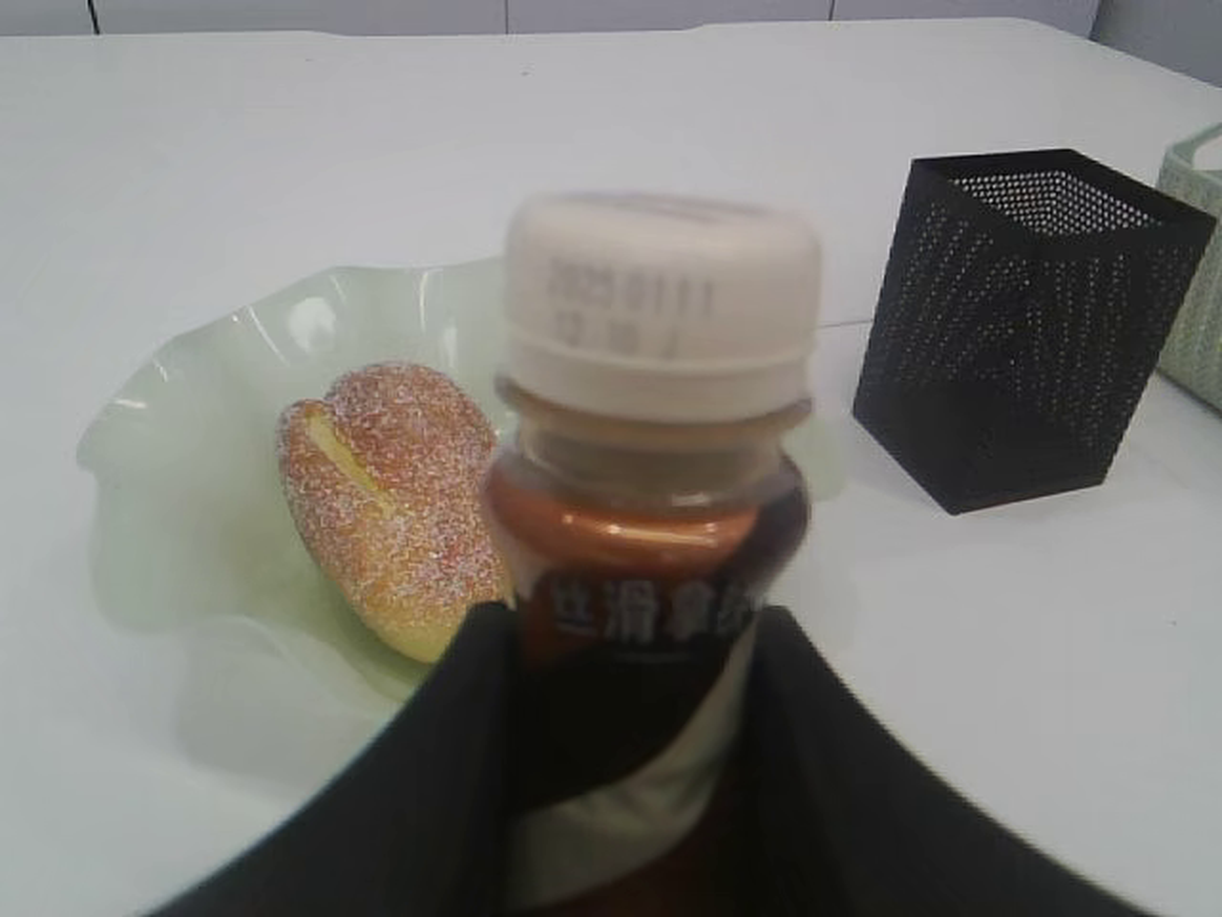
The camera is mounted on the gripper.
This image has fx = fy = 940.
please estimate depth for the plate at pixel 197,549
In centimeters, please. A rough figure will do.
The camera is separated from the plate at pixel 197,549 by 26 centimeters.

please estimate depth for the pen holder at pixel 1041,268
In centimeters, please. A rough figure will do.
The camera is separated from the pen holder at pixel 1041,268 by 29 centimeters.

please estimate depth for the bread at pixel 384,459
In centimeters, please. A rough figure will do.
The camera is separated from the bread at pixel 384,459 by 26 centimeters.

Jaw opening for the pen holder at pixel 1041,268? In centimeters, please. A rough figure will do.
The pen holder at pixel 1041,268 has a width of 10 centimeters.

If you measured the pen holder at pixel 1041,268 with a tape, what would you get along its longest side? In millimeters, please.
The estimated length of the pen holder at pixel 1041,268 is 138 millimeters.

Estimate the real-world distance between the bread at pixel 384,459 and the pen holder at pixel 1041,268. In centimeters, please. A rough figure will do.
The actual distance between the bread at pixel 384,459 and the pen holder at pixel 1041,268 is close to 20 centimeters.

